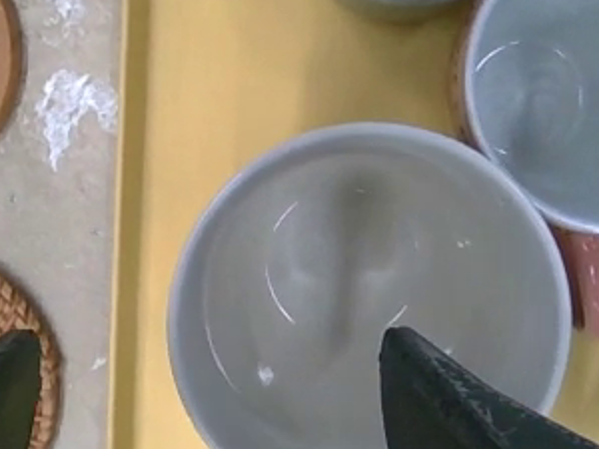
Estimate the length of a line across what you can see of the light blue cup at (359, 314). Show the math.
Actual size ≈ 8.1 cm
Endpoints: (198, 429), (525, 197)
Size in the image = √((525 − 198)² + (429 − 197)²) = 401 px
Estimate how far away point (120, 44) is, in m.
0.249
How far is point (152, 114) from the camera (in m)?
0.261
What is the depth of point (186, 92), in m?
0.260
